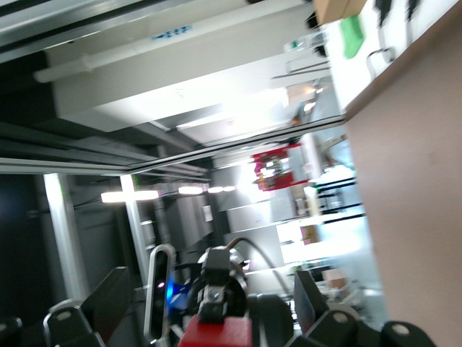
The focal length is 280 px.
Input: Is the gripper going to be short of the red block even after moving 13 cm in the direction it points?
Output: No.
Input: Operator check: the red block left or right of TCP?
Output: Right.
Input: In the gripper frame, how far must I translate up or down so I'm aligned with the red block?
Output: Down 8 cm.
